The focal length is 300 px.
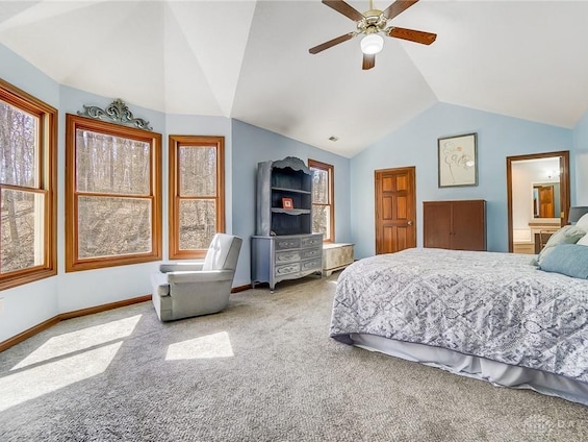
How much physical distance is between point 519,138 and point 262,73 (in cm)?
447

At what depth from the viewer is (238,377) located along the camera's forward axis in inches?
80.7

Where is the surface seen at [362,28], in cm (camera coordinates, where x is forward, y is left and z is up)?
(257, -60, 168)

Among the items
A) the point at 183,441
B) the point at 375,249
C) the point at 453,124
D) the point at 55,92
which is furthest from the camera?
the point at 375,249

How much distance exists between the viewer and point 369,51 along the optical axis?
2.67 metres

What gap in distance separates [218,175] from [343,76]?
2.32 meters

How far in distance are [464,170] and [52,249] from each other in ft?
20.9

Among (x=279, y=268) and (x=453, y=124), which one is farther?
(x=453, y=124)

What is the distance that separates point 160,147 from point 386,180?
4496 mm

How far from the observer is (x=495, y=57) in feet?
11.2

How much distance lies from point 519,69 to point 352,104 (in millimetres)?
2289

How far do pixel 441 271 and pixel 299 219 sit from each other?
3.51m

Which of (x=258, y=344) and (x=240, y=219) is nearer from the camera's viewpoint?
(x=258, y=344)

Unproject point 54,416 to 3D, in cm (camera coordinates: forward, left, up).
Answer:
(170, 133, -109)

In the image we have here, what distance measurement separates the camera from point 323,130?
5527 mm

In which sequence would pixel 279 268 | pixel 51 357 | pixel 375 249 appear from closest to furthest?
pixel 51 357, pixel 279 268, pixel 375 249

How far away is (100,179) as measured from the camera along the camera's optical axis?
12.4ft

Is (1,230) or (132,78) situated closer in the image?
(1,230)

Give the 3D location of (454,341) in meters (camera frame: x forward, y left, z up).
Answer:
(1.98, -1.09, -0.82)

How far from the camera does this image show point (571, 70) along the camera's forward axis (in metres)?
3.08

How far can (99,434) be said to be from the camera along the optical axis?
5.06ft

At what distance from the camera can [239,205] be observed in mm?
4519

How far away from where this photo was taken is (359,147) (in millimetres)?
6659
